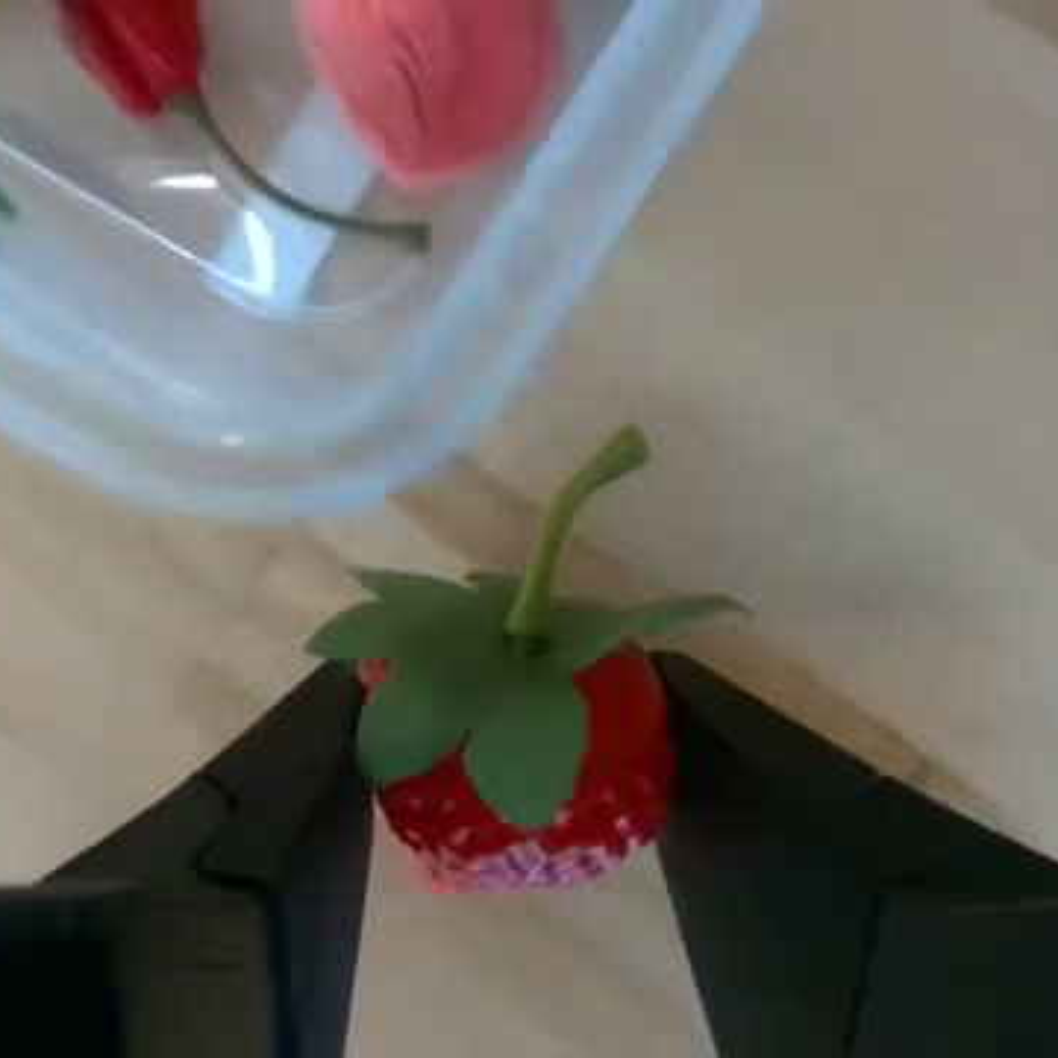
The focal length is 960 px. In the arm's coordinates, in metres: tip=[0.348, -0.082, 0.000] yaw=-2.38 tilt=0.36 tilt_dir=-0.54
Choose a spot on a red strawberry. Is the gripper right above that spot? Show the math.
Red strawberry: at (527, 771)
Going straight down, the gripper lands at: (527, 704)
Error right in the image: about 0.000 m
Error up in the image: about -0.001 m
Image right, in the arm's axes = (cos(yaw), sin(yaw)) = (cos(-2.38), sin(-2.38)) = (-0.724, -0.690)
Image up, in the arm's axes = (-sin(yaw), cos(yaw)) = (0.690, -0.724)
Move = error right * image right + error up * image up = 0.000 * (-0.724, -0.690) + (-0.001) * (0.690, -0.724) = (-0.001, 0.001) m
Target = tip + move = (0.348, -0.082) + (-0.001, 0.001) = (0.347, -0.081) m
Distance to move = sqrt((-0.001)^2 + 0.001^2) = 0.001 m
Lined up (within 0.02 m)? 0.001 < 0.02, so yes
